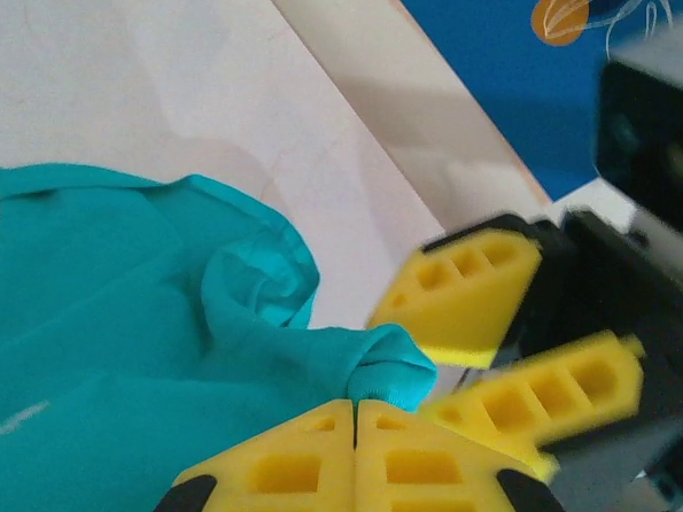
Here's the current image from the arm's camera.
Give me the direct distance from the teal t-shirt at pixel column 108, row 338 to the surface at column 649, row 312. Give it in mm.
299 mm.
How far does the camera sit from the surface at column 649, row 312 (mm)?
128 mm.
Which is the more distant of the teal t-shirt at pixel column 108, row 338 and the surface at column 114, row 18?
The surface at column 114, row 18.
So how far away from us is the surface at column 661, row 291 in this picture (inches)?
5 in.
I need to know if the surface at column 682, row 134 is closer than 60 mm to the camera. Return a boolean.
False
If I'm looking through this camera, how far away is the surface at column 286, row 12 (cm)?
68 cm.
